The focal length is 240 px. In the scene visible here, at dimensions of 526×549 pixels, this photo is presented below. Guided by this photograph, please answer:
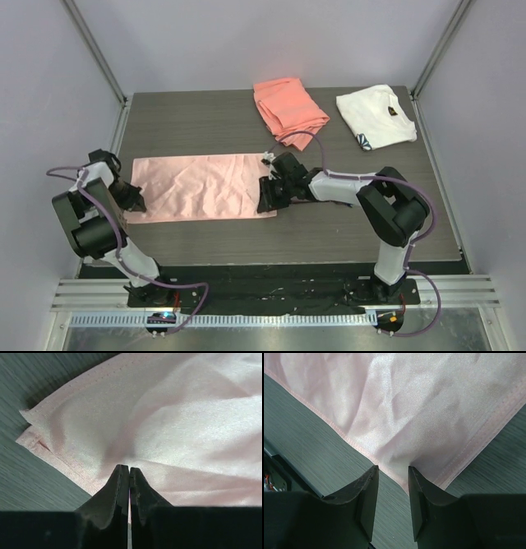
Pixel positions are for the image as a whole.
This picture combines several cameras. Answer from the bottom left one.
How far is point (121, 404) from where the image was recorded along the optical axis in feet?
0.407

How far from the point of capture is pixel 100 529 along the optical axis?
0.143ft

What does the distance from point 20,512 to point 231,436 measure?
140 mm

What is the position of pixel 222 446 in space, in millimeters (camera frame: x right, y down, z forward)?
(59, -3, 155)

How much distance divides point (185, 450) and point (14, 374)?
0.105 metres

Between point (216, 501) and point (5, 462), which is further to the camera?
point (216, 501)

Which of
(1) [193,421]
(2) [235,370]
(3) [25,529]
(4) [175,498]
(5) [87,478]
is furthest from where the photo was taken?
(4) [175,498]

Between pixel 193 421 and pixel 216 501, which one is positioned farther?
pixel 216 501

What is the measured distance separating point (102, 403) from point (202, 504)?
0.441ft

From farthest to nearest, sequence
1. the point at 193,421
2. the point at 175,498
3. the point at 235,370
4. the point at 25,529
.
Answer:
1. the point at 175,498
2. the point at 193,421
3. the point at 235,370
4. the point at 25,529

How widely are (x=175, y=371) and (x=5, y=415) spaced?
0.284 feet

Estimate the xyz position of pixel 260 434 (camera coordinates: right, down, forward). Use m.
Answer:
(0.082, -0.011, 0.150)

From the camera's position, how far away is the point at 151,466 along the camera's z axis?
0.164 m

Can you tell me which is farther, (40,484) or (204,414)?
(40,484)

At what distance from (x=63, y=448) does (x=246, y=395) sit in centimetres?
10.6

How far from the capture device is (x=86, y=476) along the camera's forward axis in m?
0.165

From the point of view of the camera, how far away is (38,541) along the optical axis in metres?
0.032

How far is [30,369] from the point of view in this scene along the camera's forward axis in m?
0.105

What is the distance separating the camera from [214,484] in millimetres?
187

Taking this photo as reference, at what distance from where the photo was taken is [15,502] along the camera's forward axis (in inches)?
7.15

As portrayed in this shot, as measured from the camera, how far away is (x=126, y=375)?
0.112 meters

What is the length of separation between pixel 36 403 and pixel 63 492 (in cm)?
7.9

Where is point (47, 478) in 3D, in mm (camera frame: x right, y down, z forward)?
(-55, 18, 163)
